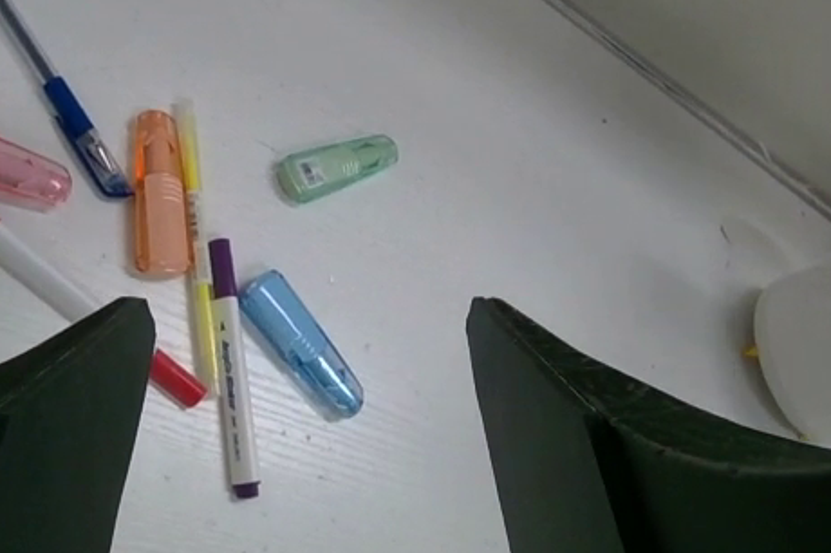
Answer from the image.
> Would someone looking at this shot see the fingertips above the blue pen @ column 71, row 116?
no
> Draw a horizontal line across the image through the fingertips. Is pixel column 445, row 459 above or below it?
below
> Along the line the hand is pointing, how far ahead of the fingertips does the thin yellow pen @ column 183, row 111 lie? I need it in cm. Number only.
20.1
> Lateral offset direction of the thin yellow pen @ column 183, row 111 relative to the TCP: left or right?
left
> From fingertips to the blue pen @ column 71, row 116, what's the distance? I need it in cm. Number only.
22.5
